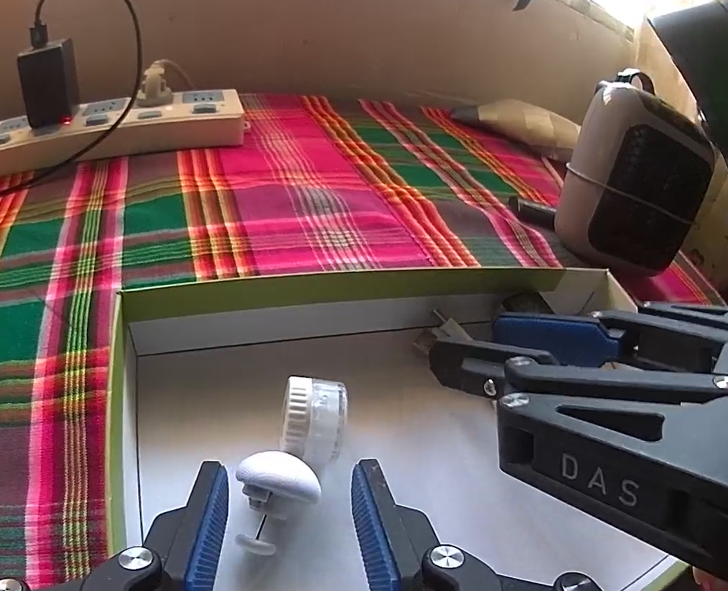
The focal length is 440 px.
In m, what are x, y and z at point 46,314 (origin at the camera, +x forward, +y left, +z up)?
(0.162, 0.142, -0.004)

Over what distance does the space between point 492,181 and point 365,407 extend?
0.892 feet

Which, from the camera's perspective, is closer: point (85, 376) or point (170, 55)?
point (85, 376)

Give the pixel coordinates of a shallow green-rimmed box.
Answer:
(123, 419)

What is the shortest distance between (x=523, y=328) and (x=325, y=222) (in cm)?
13.0

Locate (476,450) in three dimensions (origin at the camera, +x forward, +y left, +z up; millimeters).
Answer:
(161, -45, -58)

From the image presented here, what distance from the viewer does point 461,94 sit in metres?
0.51

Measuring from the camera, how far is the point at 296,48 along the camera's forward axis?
42.9 cm

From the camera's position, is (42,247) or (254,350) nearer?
(254,350)

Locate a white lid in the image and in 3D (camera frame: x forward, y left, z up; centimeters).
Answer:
(315, 415), at (12.8, 1.4, -3.6)

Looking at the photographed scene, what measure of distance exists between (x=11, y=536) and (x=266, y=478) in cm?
9.2

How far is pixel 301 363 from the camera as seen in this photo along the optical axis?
0.17 meters

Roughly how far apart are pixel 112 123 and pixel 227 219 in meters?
0.14

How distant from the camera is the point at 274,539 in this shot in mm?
119

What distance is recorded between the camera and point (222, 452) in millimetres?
137

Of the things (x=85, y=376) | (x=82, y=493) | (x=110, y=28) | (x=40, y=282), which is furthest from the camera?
(x=110, y=28)

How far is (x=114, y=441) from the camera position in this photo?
0.329 feet

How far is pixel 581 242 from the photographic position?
11.22 inches

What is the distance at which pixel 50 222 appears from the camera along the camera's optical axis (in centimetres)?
21.3
